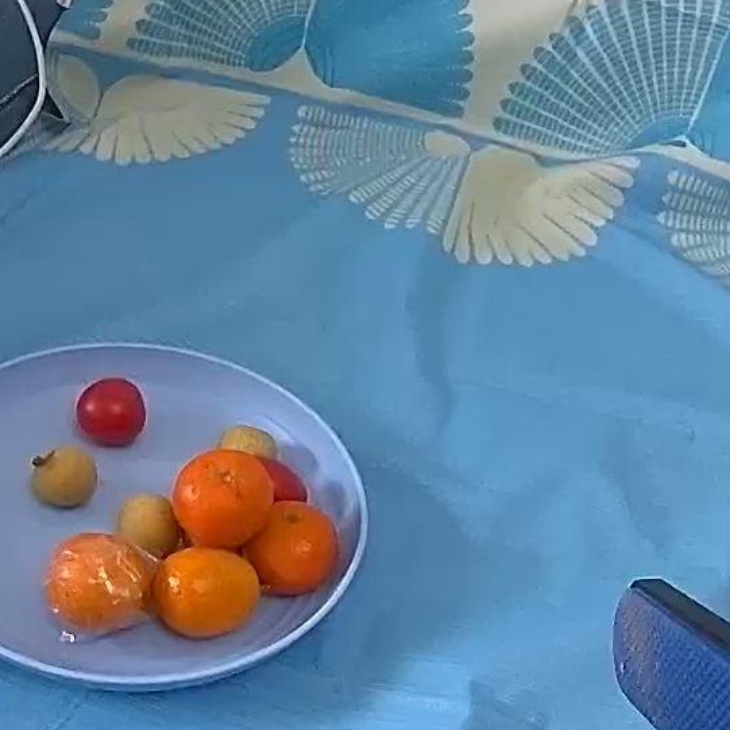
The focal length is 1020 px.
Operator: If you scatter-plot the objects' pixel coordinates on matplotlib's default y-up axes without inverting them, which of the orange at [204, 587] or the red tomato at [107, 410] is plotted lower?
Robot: the red tomato
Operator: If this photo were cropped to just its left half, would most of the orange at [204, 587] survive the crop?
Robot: yes
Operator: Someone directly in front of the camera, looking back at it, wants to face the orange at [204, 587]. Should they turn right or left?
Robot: right
